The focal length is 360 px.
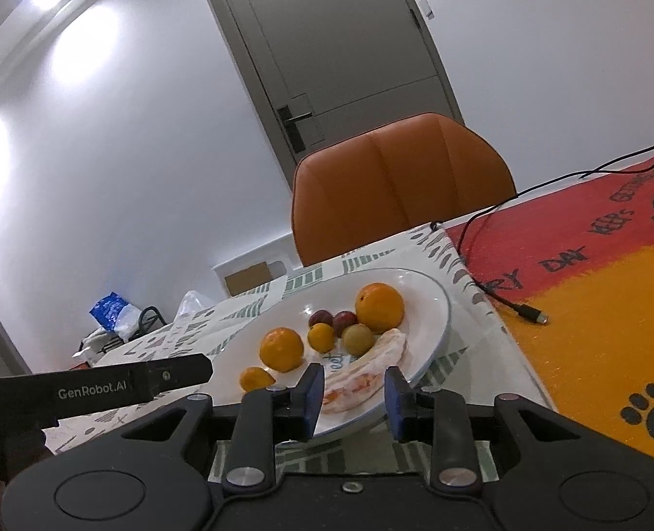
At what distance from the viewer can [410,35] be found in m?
1.424

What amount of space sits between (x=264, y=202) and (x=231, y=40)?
2.762 ft

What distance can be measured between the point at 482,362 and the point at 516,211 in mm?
308

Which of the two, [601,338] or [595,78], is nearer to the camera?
[601,338]

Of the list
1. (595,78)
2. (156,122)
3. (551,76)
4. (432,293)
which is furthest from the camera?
(156,122)

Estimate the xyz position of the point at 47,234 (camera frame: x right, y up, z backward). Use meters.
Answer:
(-1.781, 0.224, -1.783)

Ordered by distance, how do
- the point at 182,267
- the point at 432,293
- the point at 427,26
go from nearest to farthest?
1. the point at 432,293
2. the point at 427,26
3. the point at 182,267

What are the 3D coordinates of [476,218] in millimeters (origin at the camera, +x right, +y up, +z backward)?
(209, 69, -475)

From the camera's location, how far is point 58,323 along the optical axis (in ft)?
6.534

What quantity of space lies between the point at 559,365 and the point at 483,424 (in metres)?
0.158

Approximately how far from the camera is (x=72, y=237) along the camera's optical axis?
179.7 centimetres

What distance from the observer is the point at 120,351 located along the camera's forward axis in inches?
23.52

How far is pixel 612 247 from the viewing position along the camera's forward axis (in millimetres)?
271

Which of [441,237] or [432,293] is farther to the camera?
[441,237]

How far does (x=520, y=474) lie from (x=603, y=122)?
917 millimetres

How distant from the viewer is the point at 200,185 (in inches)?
67.21

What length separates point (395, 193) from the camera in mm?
777

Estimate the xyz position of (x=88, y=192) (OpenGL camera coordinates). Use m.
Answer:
(-1.368, 0.430, -1.710)

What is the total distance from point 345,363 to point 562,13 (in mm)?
888

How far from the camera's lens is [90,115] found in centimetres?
155.8

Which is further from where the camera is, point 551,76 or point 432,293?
point 551,76

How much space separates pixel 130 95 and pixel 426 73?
4.868 feet

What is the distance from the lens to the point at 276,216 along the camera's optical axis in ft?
5.735
